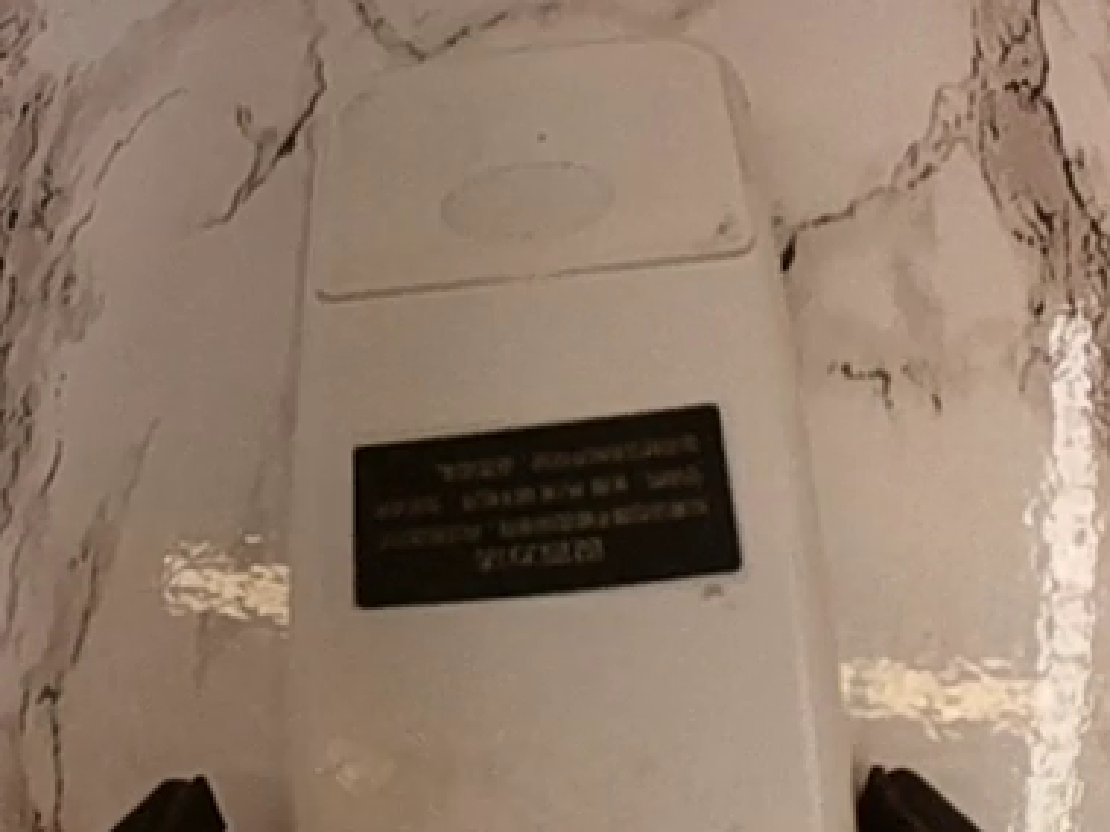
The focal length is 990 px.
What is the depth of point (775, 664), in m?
0.09
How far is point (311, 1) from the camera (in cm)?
15.0
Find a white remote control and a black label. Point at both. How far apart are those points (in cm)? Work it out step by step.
White remote control: at (573, 731), depth ~ 8.4 cm
Black label: at (606, 503), depth ~ 9.2 cm
Gap in the image plane ~ 2.0 cm
Depth gap = 9.2 - 8.4 = 0.8 cm
Total distance = sqrt(gap in the image plane**2 + depth gap**2) = sqrt(2.0**2 + 0.8**2) = 2.2 cm
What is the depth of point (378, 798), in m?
0.08
